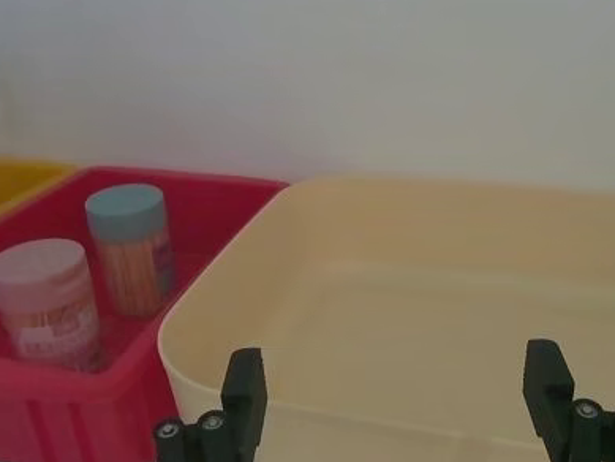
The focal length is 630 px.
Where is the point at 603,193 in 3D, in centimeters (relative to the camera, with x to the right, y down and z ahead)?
(20.5, -2.6, 41.5)

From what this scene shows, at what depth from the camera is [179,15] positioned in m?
0.464

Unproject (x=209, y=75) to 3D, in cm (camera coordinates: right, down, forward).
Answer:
(-7.3, -11.7, 47.7)

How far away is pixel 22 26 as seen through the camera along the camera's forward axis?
508 mm

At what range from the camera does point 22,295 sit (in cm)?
33.7

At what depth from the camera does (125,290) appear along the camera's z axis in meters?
0.431

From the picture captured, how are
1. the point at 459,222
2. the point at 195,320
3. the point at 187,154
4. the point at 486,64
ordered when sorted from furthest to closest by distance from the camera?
1. the point at 187,154
2. the point at 459,222
3. the point at 486,64
4. the point at 195,320

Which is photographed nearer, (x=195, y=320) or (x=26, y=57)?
(x=195, y=320)

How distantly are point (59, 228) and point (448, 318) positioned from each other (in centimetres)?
29.4

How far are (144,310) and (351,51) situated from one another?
23.0 centimetres

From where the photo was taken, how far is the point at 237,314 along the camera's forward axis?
0.380 meters

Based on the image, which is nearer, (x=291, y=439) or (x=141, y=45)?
(x=291, y=439)

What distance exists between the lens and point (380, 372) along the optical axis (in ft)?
1.248

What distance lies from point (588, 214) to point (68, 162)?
1.385ft

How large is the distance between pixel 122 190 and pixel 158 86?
0.338ft

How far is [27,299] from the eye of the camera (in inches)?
13.32

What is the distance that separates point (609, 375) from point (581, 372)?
0.017 metres

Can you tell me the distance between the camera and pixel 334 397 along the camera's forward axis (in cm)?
36.3

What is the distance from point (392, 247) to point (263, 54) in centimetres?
17.2

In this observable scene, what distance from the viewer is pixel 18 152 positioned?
22.13 inches

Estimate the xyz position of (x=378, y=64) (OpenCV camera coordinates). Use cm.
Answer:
(5.0, -11.7, 43.4)

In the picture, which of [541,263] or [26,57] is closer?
[541,263]

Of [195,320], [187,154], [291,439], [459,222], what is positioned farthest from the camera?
[187,154]
